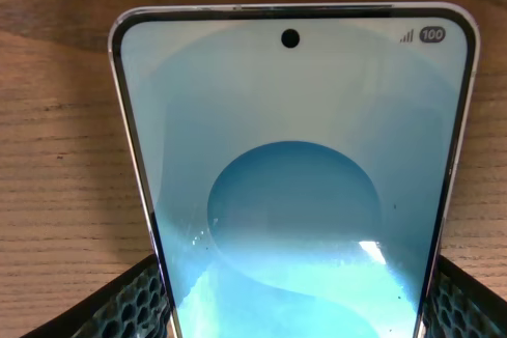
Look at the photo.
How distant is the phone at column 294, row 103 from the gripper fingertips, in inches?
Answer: 2.0
